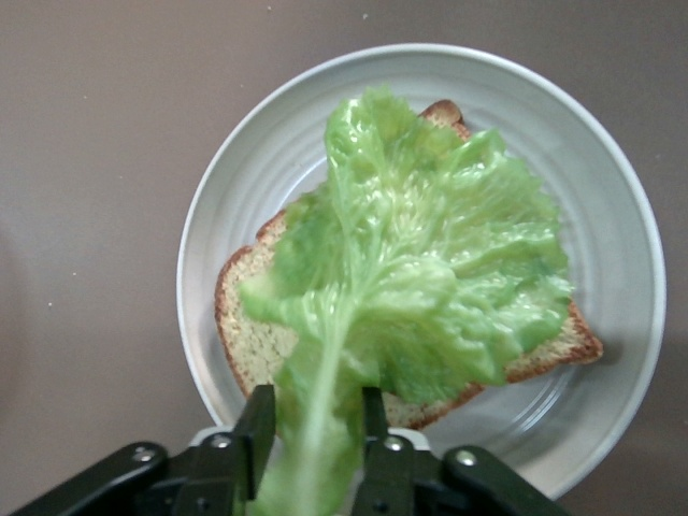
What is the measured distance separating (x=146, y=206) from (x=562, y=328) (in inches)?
8.72

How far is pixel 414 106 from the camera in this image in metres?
0.18

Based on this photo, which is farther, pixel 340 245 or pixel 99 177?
pixel 99 177

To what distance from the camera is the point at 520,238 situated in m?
0.15

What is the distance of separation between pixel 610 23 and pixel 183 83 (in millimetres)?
214

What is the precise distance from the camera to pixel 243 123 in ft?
0.62

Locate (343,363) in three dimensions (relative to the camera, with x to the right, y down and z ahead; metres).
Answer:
(-0.001, 0.036, 0.144)

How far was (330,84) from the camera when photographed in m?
0.18

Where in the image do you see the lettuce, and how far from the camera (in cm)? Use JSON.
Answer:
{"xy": [430, 270], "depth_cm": 14.4}

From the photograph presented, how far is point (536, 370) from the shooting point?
0.495 feet

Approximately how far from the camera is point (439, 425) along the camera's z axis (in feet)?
0.57

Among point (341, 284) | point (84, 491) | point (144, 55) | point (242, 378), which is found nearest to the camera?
point (84, 491)

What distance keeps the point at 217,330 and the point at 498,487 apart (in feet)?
0.48

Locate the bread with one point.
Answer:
(253,324)

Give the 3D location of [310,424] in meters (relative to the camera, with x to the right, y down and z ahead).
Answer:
(-0.012, 0.054, 0.136)

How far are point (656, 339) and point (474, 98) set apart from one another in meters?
0.11

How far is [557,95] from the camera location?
0.15 m

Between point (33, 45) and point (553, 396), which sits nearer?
point (553, 396)

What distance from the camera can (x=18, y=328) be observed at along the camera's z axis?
0.880ft
